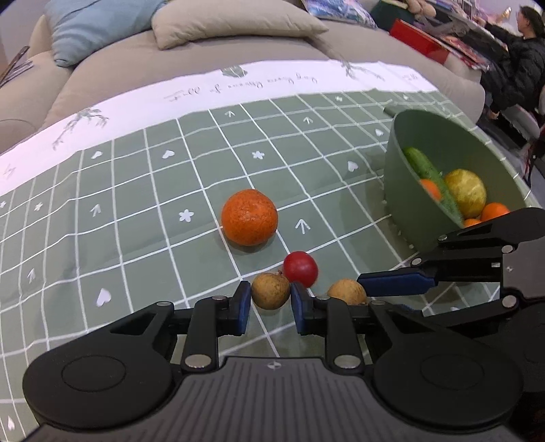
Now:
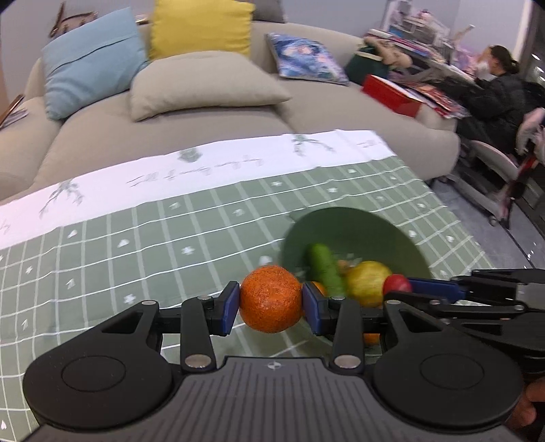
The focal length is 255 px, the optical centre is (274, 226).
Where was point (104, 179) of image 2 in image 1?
[133, 99]
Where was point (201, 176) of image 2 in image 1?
[254, 89]
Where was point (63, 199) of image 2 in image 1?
[83, 124]
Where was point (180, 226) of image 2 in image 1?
[242, 133]
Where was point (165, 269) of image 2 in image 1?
[232, 176]
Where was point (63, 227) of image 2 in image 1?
[85, 151]
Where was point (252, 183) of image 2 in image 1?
[313, 96]
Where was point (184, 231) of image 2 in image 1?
[248, 137]
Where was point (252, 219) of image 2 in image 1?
[325, 126]
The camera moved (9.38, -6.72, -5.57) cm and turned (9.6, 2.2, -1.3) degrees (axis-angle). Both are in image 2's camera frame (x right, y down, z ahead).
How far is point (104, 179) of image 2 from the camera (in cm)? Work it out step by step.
Same point in image 1: (133, 99)
Lens distortion: too large to triangulate
Estimated depth ≈ 42.3 cm
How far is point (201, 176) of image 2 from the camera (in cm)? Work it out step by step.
Same point in image 1: (254, 89)
Lens distortion: too large to triangulate
Estimated depth ≈ 45.8 cm
